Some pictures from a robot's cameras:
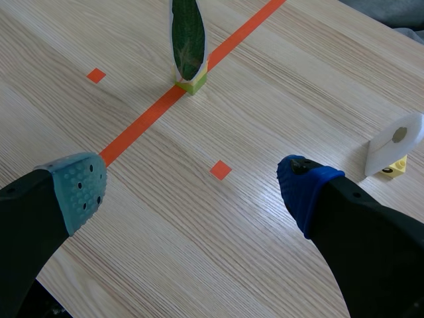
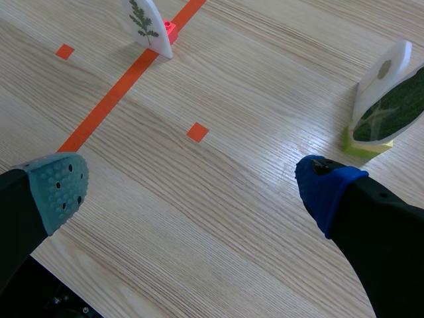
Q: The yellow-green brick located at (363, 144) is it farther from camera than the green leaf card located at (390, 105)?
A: yes
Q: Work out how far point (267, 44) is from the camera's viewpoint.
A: 0.347 metres
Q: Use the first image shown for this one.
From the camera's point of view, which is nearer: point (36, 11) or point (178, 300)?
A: point (178, 300)
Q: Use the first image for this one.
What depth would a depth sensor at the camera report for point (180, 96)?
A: 0.358 metres
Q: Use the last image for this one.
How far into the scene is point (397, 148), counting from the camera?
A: 0.299 metres
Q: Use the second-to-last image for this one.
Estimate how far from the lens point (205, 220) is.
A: 0.295 metres
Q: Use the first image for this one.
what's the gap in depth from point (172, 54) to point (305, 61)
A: 0.089 metres
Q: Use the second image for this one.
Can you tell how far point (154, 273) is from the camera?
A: 0.265 metres
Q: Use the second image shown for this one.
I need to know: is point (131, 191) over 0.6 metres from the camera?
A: no
